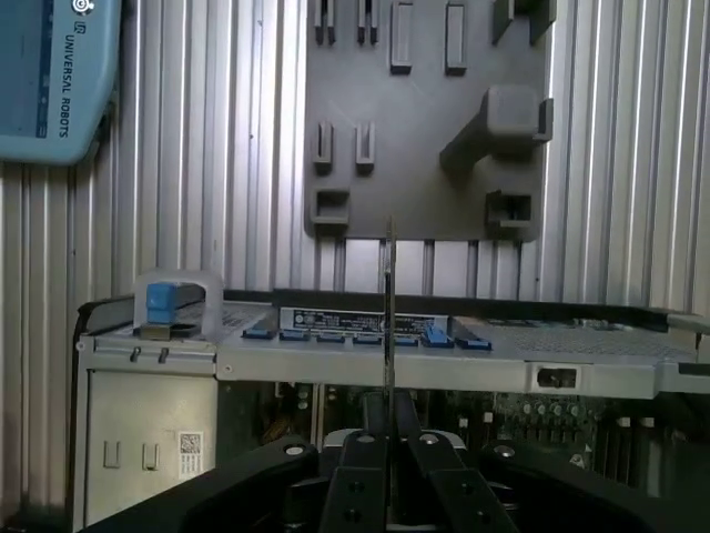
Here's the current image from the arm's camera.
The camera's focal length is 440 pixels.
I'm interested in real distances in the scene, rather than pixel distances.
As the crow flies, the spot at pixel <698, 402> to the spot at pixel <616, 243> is 14 cm.
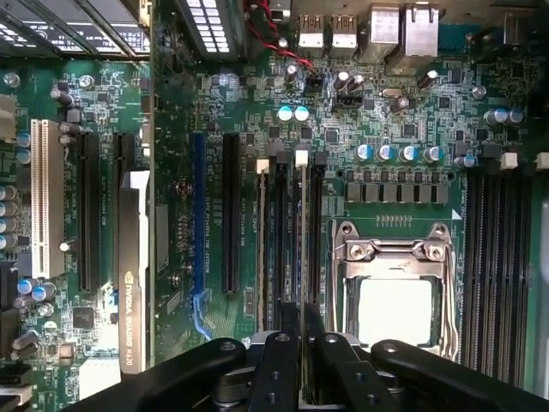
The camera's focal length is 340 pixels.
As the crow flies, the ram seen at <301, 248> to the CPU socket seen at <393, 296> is 6 cm.
